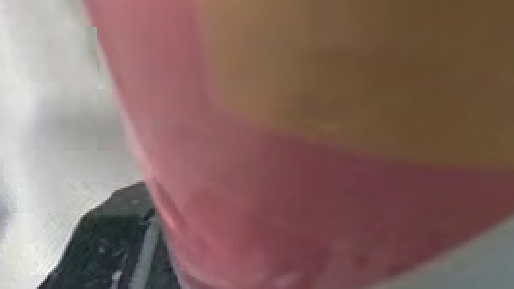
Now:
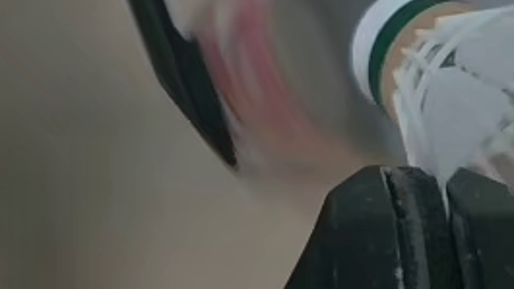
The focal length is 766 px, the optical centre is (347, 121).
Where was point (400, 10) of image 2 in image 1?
moved
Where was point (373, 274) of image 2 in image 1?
on the gripper
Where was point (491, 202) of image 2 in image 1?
on the gripper
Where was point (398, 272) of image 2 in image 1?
on the gripper
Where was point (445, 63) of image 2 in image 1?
moved
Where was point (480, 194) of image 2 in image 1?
on the gripper
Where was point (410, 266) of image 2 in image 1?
on the gripper
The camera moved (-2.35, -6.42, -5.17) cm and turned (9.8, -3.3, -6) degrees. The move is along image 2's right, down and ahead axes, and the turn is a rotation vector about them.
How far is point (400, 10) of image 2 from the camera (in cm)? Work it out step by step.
Match in image 1: it moved, so can't triangulate
Depth by eye: about 13.5 cm
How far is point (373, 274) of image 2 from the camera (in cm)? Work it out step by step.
Match in image 1: it moves with the camera, so can't triangulate
Depth by eye: about 6.7 cm
